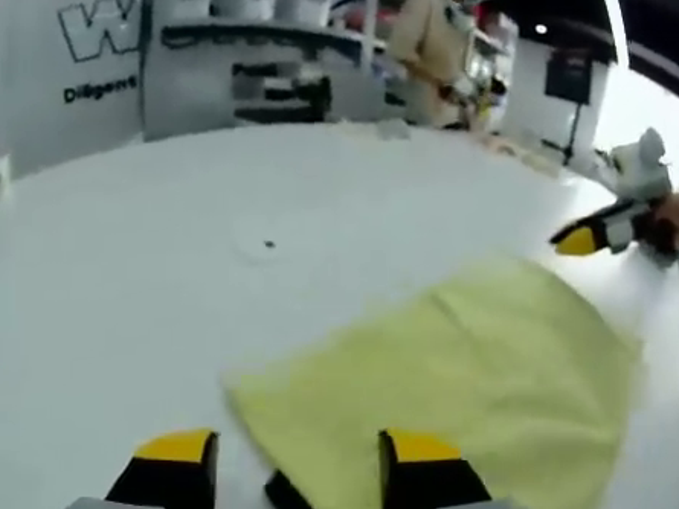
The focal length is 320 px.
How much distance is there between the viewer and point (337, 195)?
456mm

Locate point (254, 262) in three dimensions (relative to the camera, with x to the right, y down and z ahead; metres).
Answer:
(-0.078, 0.007, 0.291)

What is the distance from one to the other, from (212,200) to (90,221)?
6.67 inches

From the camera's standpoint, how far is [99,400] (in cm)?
14.5

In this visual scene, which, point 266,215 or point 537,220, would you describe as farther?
point 537,220

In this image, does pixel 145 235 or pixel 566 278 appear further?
pixel 566 278

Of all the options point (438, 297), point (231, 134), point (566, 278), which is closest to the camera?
point (438, 297)

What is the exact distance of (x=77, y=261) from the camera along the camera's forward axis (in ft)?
0.838

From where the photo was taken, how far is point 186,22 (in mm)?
1316

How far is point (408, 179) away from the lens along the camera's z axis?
579 millimetres

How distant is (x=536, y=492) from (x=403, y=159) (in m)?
0.679

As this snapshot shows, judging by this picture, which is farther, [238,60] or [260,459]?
[238,60]

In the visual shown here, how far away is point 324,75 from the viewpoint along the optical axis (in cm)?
220.7

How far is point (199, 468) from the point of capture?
0.230 ft

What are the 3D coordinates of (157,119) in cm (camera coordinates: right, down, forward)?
(-97.8, -79.2, 150.1)

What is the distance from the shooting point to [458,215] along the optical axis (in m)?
0.463

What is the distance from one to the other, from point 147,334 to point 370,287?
0.611ft

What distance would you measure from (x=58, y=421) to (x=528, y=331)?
37.1 centimetres

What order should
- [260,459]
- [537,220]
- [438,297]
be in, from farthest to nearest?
1. [537,220]
2. [438,297]
3. [260,459]

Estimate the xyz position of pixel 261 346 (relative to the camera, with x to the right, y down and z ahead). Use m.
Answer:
(-0.052, 0.062, 0.208)

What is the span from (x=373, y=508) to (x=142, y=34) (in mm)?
2652

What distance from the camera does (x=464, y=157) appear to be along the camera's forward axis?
34.58 inches

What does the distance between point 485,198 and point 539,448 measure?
0.495m
